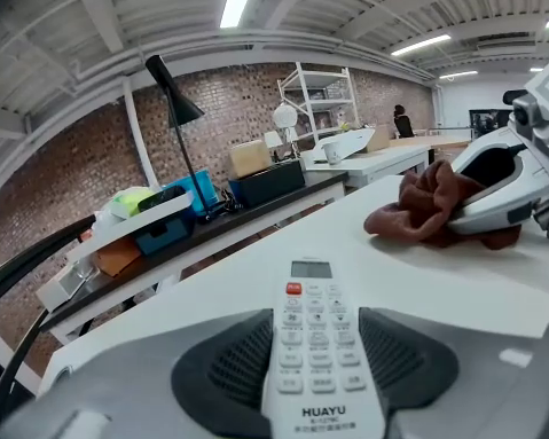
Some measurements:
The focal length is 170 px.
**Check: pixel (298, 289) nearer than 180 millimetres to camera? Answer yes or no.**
Yes

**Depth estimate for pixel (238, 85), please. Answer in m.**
2.312 metres.

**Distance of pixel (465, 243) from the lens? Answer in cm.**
About 11.2 centimetres.

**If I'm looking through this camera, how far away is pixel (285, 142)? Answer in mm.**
Maybe 2420 millimetres.

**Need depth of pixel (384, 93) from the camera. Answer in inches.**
The camera is 132.4 inches from pixel (384, 93).

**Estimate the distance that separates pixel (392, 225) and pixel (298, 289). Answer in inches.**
Around 5.0 inches, point to point.

